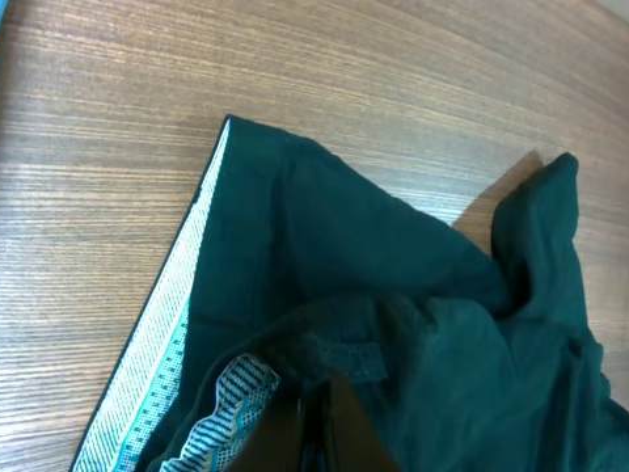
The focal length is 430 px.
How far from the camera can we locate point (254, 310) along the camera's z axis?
25.8 cm

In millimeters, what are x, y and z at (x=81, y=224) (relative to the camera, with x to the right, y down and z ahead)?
(-122, -6, 222)

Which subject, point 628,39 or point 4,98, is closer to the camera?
point 4,98

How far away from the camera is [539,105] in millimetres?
409

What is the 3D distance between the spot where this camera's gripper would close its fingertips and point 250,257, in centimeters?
16.7

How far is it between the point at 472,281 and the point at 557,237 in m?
0.10

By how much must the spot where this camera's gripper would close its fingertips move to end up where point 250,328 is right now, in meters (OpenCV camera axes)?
(-0.038, 0.022, 0.162)

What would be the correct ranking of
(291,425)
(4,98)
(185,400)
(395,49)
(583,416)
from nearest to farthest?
(291,425), (4,98), (185,400), (395,49), (583,416)

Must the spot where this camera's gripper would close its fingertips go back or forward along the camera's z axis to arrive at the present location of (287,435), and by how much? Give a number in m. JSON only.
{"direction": "back", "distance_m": 0.031}

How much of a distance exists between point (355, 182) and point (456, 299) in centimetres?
11.9

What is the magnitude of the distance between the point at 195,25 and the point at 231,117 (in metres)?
0.06

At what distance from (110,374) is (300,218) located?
0.14 meters

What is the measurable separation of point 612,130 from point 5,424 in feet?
1.95

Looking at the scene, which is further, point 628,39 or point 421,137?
point 628,39

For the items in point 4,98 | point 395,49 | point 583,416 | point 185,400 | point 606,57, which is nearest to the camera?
point 4,98

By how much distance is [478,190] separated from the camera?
36.8 cm

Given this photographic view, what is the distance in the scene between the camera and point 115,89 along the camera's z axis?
0.754 ft

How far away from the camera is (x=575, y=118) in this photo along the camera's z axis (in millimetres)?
439

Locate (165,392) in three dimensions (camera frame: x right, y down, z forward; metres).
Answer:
(-0.082, 0.087, 0.234)

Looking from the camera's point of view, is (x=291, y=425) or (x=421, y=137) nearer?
(x=291, y=425)

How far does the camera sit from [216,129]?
0.26m

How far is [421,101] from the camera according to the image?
335mm

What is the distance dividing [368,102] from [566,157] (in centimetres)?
20.9

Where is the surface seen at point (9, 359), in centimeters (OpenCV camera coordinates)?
(-14.9, 6.1, 20.7)

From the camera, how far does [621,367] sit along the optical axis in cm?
48.6

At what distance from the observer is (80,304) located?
0.22 m

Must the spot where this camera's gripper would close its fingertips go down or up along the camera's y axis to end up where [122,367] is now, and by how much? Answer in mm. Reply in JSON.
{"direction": "down", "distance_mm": 37}
